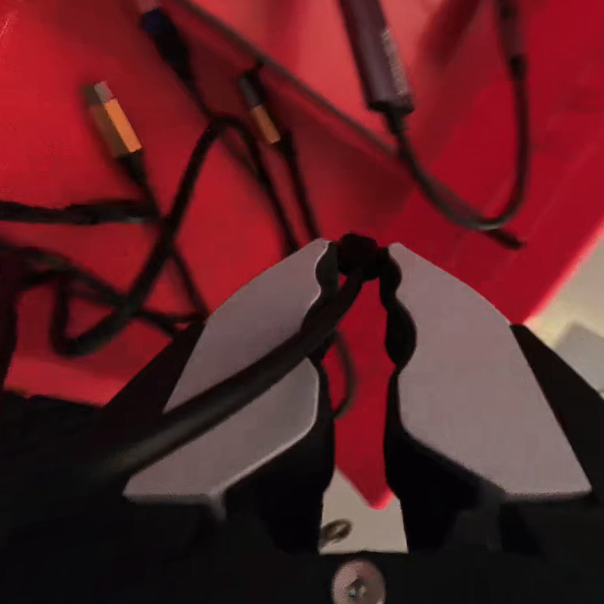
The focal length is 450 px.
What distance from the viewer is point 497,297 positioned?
18.9cm

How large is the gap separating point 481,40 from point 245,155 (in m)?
0.134

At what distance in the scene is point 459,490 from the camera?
6.6 cm

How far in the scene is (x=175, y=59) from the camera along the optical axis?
0.176 metres

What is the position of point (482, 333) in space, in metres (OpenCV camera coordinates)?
(0.038, 0.006, 0.089)

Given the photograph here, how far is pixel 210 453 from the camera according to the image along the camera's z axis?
7.4cm

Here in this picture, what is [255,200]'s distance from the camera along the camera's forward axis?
22.7 centimetres

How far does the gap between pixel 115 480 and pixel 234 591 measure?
2.7 cm

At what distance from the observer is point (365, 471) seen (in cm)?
22.2

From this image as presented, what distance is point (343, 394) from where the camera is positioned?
9.27 inches

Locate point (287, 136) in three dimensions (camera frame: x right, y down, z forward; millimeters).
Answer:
(-5, -76, 207)

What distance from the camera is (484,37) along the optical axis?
0.213 m

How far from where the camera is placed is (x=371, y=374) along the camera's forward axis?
0.770 ft

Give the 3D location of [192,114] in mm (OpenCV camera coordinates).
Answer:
(-45, -81, 198)
